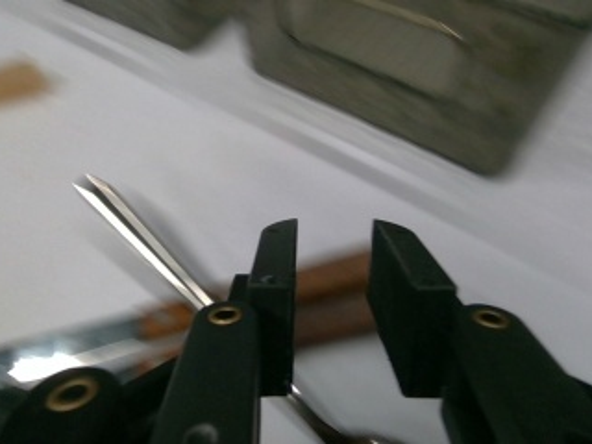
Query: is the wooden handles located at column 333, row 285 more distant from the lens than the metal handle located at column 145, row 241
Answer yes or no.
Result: no
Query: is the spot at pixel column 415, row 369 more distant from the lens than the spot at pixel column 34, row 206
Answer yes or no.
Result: no
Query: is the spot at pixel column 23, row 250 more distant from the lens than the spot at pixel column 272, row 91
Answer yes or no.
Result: no
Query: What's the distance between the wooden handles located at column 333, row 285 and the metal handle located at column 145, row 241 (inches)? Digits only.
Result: 3.5
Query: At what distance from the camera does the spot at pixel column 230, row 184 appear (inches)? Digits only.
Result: 7.5
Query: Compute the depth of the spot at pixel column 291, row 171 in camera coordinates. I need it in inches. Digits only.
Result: 7.6
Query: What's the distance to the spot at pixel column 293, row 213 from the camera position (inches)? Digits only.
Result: 7.1
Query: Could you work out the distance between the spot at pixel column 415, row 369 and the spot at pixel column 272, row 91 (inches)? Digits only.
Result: 7.1
